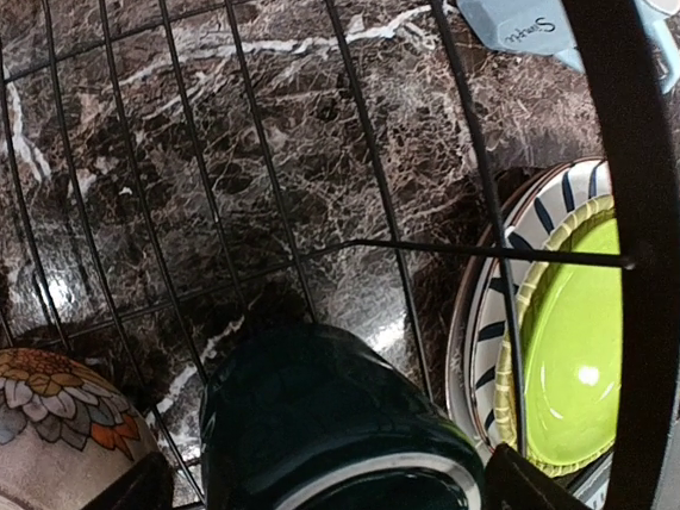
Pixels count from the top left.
need to line up on the light blue mug at column 521, row 7, how much each way
=> 3.6 inches right / 5.3 inches up.
How far is the light blue mug at column 521, row 7 beyond where the jaws currently end, along the gripper axis?
=> 5.0 inches.
